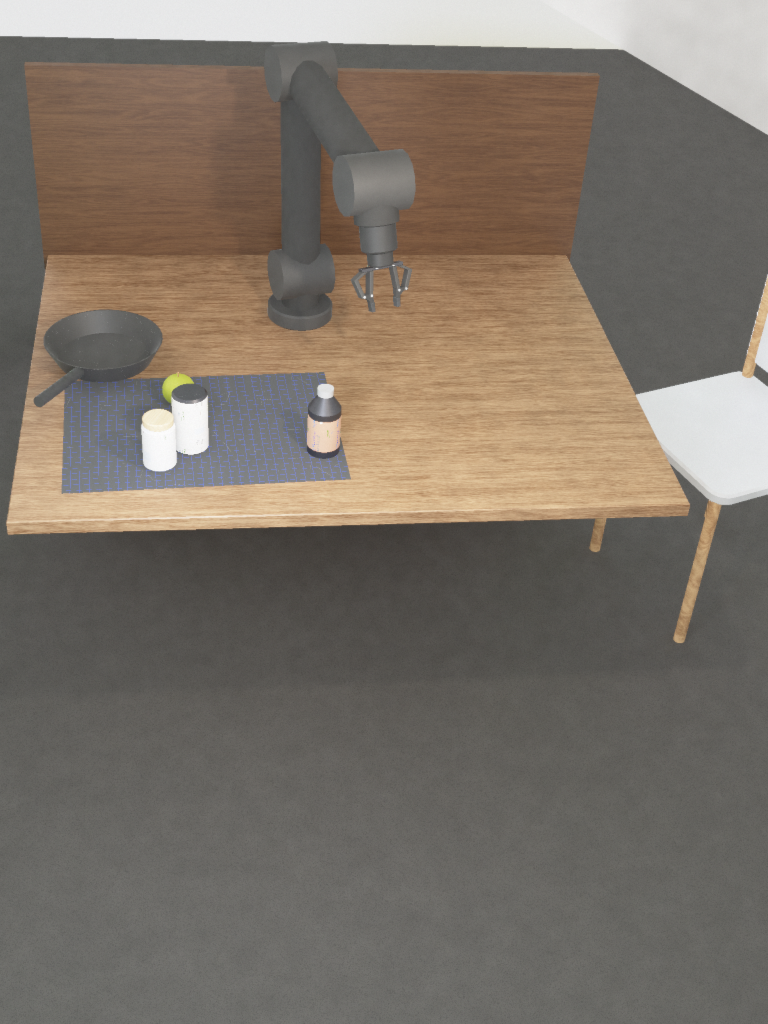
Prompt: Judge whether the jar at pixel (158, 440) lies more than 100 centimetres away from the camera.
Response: Yes

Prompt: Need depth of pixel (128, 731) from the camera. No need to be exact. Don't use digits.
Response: Two hundred ninety-six centimetres

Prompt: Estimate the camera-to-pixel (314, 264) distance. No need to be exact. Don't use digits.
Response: Two hundred eighty-five centimetres

